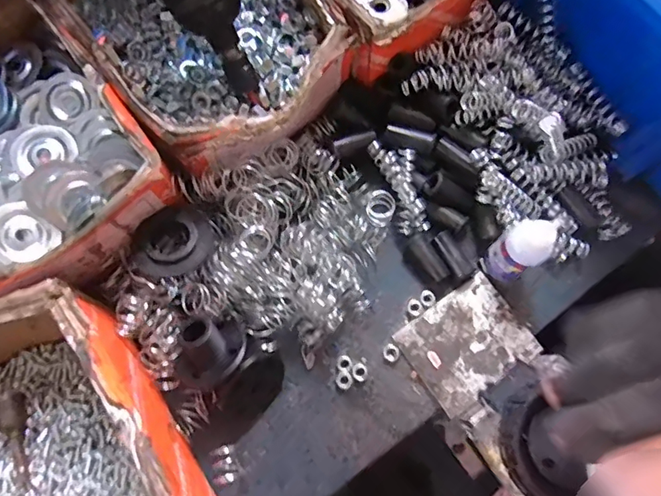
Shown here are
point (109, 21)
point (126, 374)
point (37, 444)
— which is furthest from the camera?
point (109, 21)

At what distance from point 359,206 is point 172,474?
19.4cm

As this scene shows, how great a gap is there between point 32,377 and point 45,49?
0.199m

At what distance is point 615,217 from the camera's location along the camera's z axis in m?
0.335

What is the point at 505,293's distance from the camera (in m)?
0.329

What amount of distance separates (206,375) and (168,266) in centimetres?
6.4

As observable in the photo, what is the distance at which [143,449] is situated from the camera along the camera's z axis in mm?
231

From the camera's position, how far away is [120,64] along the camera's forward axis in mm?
322

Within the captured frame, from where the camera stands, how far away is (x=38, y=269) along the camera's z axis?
0.252 meters

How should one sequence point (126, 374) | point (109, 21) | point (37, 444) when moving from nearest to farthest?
point (126, 374)
point (37, 444)
point (109, 21)

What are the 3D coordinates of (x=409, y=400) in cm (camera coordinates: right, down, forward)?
(4.9, 9.6, 31.0)

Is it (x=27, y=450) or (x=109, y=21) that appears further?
(x=109, y=21)

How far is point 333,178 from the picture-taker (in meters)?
0.328

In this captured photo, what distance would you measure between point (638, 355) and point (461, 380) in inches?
5.79

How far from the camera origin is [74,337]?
0.795 ft

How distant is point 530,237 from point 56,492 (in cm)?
30.1

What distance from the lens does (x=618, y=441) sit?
0.525ft

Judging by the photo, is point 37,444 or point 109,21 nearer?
point 37,444

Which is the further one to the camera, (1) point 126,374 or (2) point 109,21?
(2) point 109,21

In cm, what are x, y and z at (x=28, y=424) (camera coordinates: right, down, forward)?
(-17.1, 10.0, 28.2)

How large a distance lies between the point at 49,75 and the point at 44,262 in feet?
0.415

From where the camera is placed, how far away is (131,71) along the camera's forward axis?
324mm

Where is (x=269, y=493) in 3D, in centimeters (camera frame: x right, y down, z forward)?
(-3.6, 14.7, 29.6)
